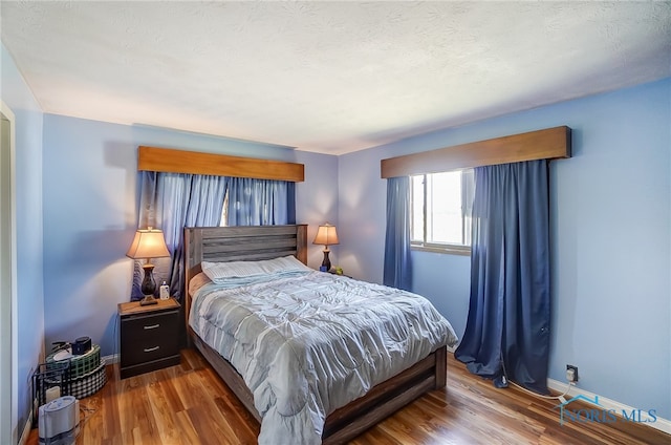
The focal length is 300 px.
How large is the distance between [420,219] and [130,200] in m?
3.26

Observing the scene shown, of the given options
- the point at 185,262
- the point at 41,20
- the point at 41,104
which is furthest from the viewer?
the point at 185,262

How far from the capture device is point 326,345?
1891mm

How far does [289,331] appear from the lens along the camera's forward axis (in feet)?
6.37

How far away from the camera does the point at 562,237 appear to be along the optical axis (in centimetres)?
255

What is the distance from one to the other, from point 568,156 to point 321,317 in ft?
7.75

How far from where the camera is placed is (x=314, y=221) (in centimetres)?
458

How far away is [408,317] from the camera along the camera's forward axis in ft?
7.91

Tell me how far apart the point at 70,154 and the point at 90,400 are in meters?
2.17

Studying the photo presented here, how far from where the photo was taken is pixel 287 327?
1.99m

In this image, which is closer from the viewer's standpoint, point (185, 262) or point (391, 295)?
point (391, 295)

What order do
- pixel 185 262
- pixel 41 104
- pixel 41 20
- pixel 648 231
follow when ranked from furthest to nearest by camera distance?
1. pixel 185 262
2. pixel 41 104
3. pixel 648 231
4. pixel 41 20

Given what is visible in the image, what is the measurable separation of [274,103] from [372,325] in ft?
6.41

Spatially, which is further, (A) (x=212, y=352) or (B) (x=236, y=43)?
(A) (x=212, y=352)

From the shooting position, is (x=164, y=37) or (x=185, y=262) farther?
(x=185, y=262)

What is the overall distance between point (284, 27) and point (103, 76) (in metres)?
1.43

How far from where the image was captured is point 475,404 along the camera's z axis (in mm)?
2379

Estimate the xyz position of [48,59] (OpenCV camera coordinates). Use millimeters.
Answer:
(-1741, -990, 1833)

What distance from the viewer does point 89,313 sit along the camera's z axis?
2953mm

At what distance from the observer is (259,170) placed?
386cm

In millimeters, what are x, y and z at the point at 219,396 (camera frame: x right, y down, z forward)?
(-942, 1410, 2453)

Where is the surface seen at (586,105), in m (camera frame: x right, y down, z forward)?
(2.01, -0.93, 2.41)

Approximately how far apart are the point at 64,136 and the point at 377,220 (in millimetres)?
3500
